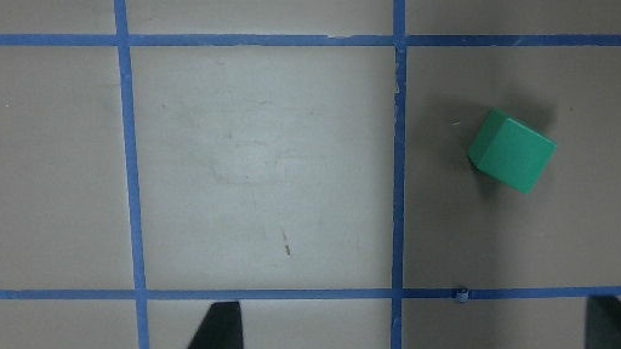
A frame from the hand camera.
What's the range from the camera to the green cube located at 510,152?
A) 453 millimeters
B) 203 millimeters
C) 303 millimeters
A)

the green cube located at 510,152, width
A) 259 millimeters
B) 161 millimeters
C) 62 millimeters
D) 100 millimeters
C)

